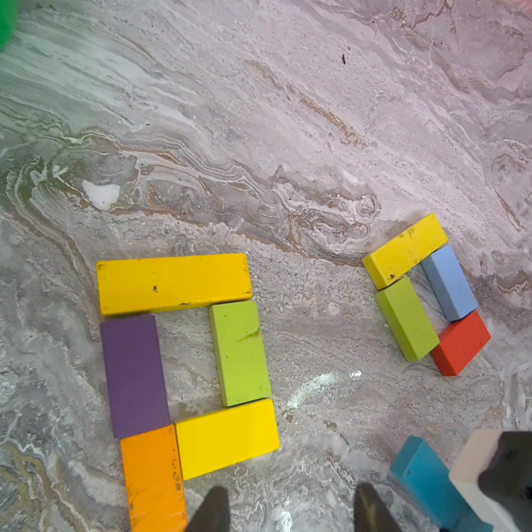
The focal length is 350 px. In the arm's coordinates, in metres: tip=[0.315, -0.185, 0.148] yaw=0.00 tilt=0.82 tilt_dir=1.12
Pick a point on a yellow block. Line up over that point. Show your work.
Yellow block: pixel (157, 284)
Where the gripper would land: (205, 447)
Error right in the picture ≈ -0.034 m
Error up in the picture ≈ 0.088 m
Picture right, in the arm's axes = (cos(yaw), sin(yaw)) = (cos(0.00), sin(0.00)) = (1.000, 0.000)
Picture up, in the arm's axes = (-sin(yaw), cos(yaw)) = (0.000, 1.000)
Move = error right · picture right + error up · picture up = -0.034 · (1.000, 0.000) + 0.088 · (0.000, 1.000) = (-0.034, 0.088) m
New position = tip + move = (0.315, -0.185) + (-0.034, 0.088) = (0.281, -0.097) m
Length of the move = √((-0.034)² + 0.088²) = 0.094 m
Already lined up (within 0.02 m)? 0.094 ≥ 0.02, so no
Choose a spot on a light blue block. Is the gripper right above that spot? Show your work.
Light blue block: pixel (446, 276)
Where the gripper would land: (205, 447)
Error right in the picture ≈ 0.205 m
Error up in the picture ≈ 0.125 m
Picture right, in the arm's axes = (cos(yaw), sin(yaw)) = (cos(0.00), sin(0.00)) = (1.000, 0.000)
Picture up, in the arm's axes = (-sin(yaw), cos(yaw)) = (0.000, 1.000)
Move = error right · picture right + error up · picture up = 0.205 · (1.000, 0.000) + 0.125 · (0.000, 1.000) = (0.205, 0.125) m
New position = tip + move = (0.315, -0.185) + (0.205, 0.125) = (0.520, -0.060) m
Length of the move = √(0.205² + 0.125²) = 0.240 m
Lined up (within 0.02 m)? 0.240 ≥ 0.02, so no
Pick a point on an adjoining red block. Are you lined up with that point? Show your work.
Adjoining red block: pixel (466, 336)
Where the gripper would land: (205, 447)
Error right in the picture ≈ 0.223 m
Error up in the picture ≈ 0.075 m
Picture right, in the arm's axes = (cos(yaw), sin(yaw)) = (cos(0.00), sin(0.00)) = (1.000, 0.000)
Picture up, in the arm's axes = (-sin(yaw), cos(yaw)) = (0.000, 1.000)
Move = error right · picture right + error up · picture up = 0.223 · (1.000, 0.000) + 0.075 · (0.000, 1.000) = (0.223, 0.075) m
New position = tip + move = (0.315, -0.185) + (0.223, 0.075) = (0.538, -0.110) m
Length of the move = √(0.223² + 0.075²) = 0.235 m
Lined up (within 0.02 m)? 0.235 ≥ 0.02, so no
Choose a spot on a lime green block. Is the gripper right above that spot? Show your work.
Lime green block: pixel (243, 370)
Where the gripper would land: (205, 447)
Error right in the picture ≈ 0.020 m
Error up in the picture ≈ 0.042 m
Picture right, in the arm's axes = (cos(yaw), sin(yaw)) = (cos(0.00), sin(0.00)) = (1.000, 0.000)
Picture up, in the arm's axes = (-sin(yaw), cos(yaw)) = (0.000, 1.000)
Move = error right · picture right + error up · picture up = 0.020 · (1.000, 0.000) + 0.042 · (0.000, 1.000) = (0.020, 0.042) m
New position = tip + move = (0.315, -0.185) + (0.020, 0.042) = (0.335, -0.143) m
Length of the move = √(0.020² + 0.042²) = 0.047 m
Lined up (within 0.02 m)? 0.047 ≥ 0.02, so no
